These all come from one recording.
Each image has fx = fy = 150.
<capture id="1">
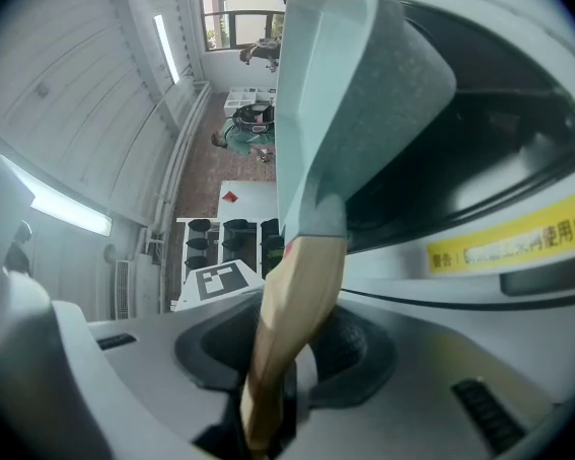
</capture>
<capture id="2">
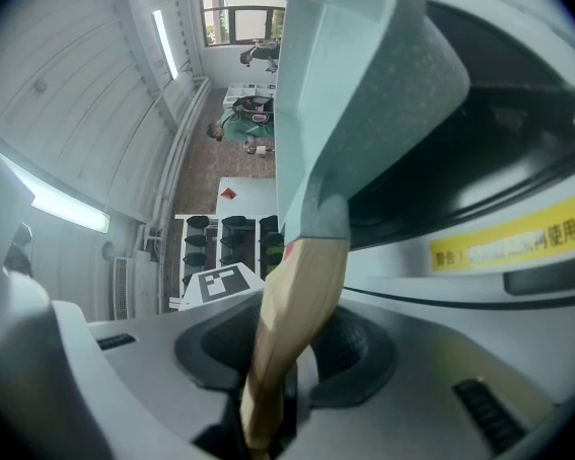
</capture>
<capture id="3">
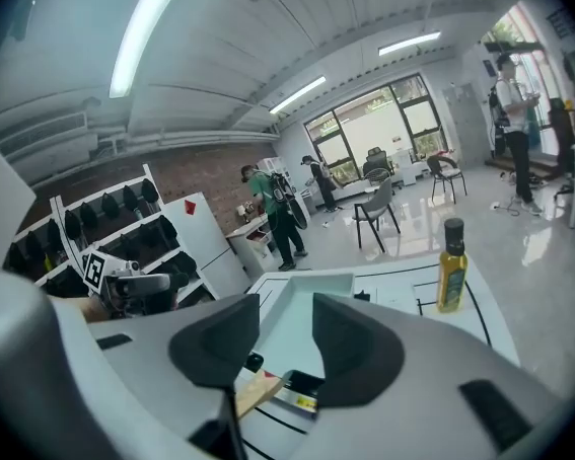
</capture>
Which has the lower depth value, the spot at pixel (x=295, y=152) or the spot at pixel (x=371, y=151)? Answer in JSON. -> {"answer": "spot at pixel (x=371, y=151)"}
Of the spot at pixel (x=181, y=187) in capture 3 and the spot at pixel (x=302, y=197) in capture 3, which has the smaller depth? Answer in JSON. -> {"answer": "spot at pixel (x=181, y=187) in capture 3"}
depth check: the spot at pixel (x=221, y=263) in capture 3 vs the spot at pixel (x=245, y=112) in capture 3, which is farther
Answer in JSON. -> {"answer": "spot at pixel (x=245, y=112) in capture 3"}
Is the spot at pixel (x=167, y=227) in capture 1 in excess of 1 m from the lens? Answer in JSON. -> {"answer": true}
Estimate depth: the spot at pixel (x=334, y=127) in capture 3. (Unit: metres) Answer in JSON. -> {"answer_m": 3.62}
